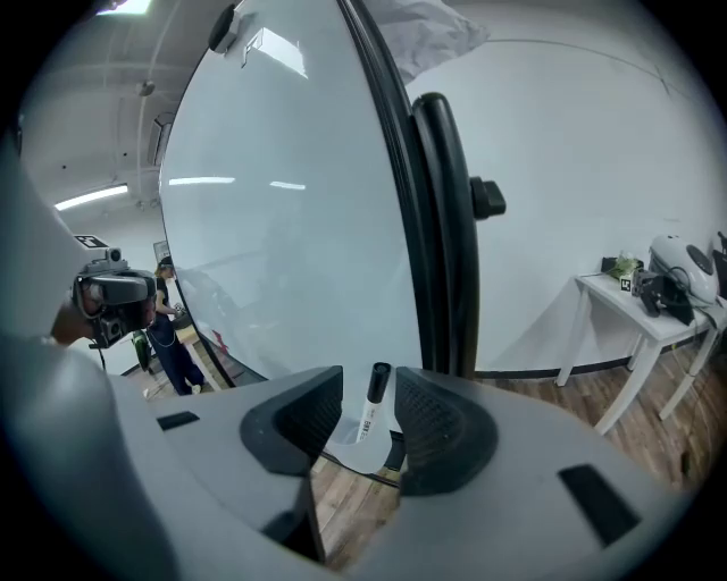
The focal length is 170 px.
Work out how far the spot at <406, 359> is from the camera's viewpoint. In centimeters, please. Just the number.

14.1

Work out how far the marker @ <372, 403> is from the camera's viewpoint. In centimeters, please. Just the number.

14.0

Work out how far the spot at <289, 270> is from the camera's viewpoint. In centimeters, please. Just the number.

16.8

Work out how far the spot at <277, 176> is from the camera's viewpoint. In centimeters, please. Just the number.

13.4

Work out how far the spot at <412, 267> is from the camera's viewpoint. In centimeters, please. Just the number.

10.8

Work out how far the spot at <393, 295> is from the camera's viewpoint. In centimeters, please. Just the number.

12.6

